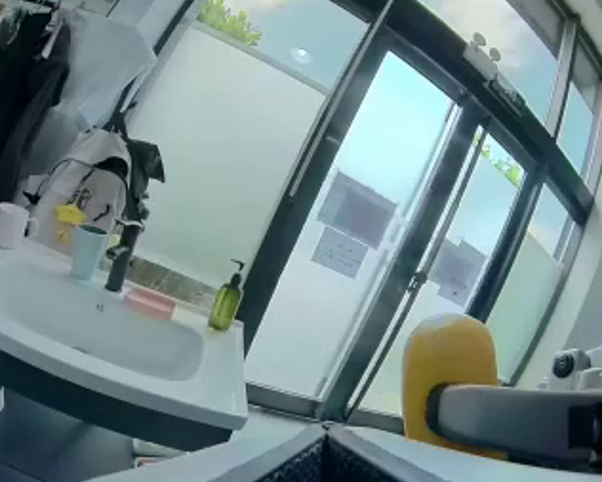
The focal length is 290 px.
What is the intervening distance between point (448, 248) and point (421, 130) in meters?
0.80

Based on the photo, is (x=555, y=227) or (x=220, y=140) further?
(x=555, y=227)

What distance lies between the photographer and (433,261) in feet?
5.73

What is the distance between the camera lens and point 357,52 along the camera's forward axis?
151.3 cm

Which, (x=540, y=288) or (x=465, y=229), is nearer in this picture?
(x=465, y=229)

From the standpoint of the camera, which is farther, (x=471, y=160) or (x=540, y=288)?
(x=540, y=288)

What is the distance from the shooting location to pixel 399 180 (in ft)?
5.58

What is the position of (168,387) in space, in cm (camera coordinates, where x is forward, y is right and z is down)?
(40.4, -21.7, 22.9)

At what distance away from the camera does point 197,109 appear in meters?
1.42

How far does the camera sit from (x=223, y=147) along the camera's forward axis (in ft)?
4.83

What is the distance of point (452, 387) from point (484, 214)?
85.62 inches

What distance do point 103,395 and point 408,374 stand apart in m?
0.46

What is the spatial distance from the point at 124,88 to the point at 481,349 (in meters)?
1.26

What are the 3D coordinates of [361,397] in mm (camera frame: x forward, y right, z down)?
(1730, 400, 1052)

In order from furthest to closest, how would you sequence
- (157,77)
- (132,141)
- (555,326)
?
(555,326)
(157,77)
(132,141)

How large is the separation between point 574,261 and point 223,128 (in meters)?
3.18

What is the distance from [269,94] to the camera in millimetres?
1506

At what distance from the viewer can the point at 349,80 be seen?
1.53m

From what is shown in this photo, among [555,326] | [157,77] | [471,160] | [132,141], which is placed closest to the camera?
[132,141]

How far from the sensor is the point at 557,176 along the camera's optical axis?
1.97m

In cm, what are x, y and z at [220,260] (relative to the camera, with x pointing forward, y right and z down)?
(151.4, -43.2, 9.6)

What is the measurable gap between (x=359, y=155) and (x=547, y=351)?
8.000ft

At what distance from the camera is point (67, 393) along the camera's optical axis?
1.134 feet
